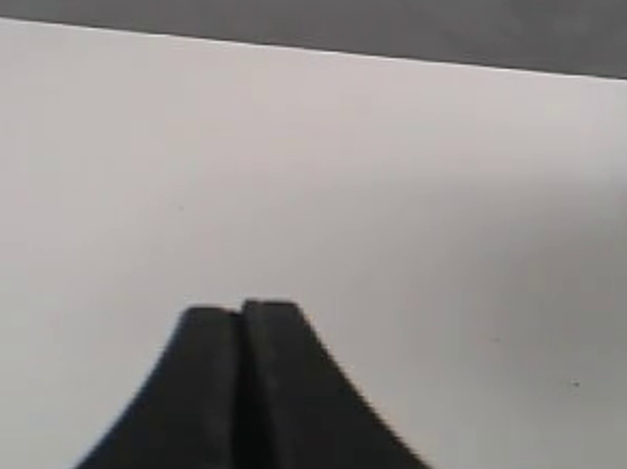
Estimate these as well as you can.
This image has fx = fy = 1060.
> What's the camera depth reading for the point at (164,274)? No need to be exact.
About 18in
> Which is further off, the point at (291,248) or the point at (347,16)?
The point at (347,16)
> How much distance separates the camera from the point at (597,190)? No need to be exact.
About 22in
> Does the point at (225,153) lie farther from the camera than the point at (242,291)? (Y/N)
Y
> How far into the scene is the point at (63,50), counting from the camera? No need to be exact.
About 25in
